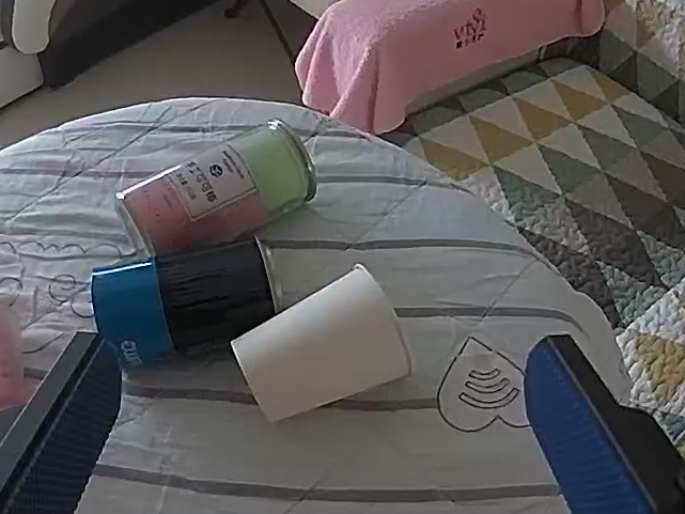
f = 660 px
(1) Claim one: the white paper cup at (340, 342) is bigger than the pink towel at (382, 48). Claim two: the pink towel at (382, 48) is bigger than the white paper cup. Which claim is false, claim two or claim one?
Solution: claim one
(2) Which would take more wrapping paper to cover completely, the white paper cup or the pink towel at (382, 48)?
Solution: the pink towel
